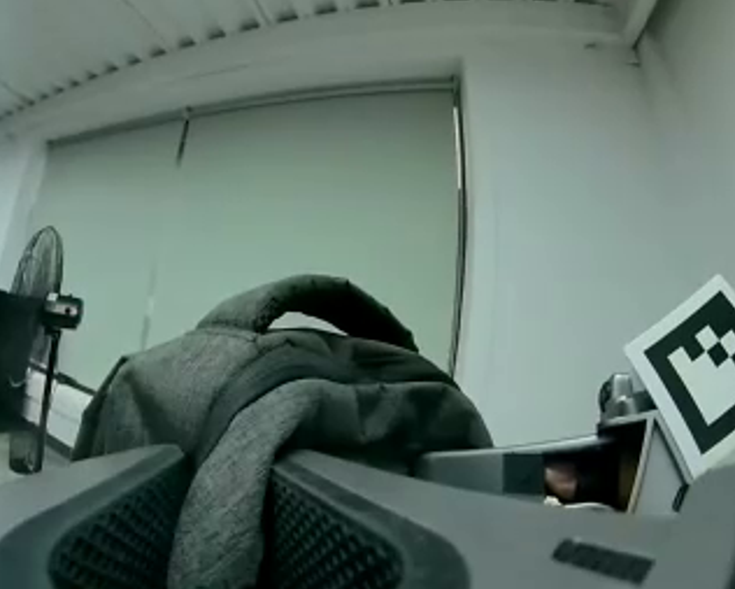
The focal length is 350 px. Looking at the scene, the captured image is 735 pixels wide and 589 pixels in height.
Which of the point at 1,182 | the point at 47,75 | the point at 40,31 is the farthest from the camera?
the point at 1,182

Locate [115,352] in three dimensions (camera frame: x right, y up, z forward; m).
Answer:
(-1.813, -0.471, 2.131)

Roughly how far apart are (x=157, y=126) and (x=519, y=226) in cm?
274.4

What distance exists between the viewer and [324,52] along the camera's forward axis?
79.55 inches

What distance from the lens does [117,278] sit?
2.226 metres

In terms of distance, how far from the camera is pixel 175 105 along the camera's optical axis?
234.7 centimetres

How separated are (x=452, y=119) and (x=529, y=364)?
146.9cm

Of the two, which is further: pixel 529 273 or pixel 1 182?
pixel 1 182

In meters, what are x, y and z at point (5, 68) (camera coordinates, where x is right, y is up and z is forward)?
(-3.037, 2.154, 1.678)

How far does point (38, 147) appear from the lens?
2411mm

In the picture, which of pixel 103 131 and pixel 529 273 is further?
pixel 103 131

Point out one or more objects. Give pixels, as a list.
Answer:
- bag [324,364]

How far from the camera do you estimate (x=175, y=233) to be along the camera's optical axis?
2236 millimetres

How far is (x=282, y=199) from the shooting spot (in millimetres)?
2203

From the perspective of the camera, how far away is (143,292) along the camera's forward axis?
218.9 cm

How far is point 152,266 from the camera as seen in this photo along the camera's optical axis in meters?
2.210

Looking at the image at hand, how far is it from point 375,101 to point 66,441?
3372 millimetres

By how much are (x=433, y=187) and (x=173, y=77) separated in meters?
2.000
